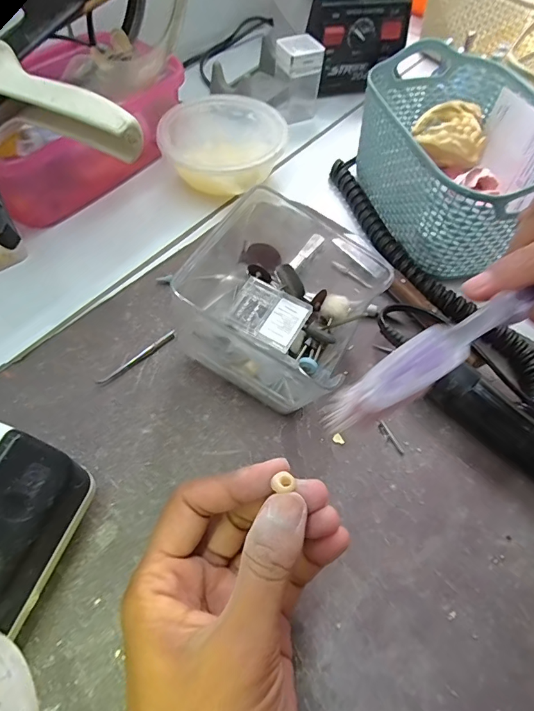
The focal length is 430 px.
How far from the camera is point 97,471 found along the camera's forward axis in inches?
9.11

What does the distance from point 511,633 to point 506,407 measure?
11.2 cm

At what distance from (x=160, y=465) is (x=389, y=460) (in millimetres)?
131

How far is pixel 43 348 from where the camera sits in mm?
272

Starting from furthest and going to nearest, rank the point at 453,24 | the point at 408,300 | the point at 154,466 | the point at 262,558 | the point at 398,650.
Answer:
the point at 453,24
the point at 408,300
the point at 154,466
the point at 398,650
the point at 262,558

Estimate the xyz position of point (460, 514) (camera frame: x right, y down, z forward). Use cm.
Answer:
(10.5, 8.7, 23.2)

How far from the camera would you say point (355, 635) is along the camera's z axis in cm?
19.7

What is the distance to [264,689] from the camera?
0.426ft

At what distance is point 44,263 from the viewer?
12.66 inches

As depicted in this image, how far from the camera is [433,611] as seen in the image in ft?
0.674

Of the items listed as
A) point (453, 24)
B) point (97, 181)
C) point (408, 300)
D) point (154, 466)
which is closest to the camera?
point (154, 466)

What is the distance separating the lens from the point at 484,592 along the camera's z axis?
0.211 metres

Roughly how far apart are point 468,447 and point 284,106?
1.200 ft

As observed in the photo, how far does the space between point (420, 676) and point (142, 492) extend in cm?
15.9

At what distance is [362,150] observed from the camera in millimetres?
362

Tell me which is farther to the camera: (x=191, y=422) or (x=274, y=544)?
(x=191, y=422)

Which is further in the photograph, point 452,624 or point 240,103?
point 240,103

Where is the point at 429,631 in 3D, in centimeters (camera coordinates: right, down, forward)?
(7.7, 13.2, 20.0)

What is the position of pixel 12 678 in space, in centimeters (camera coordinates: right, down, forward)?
(-5.7, 7.3, 9.3)

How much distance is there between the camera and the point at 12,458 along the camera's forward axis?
0.169 meters

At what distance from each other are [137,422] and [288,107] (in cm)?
35.5

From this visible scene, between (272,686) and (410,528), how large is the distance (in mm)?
120
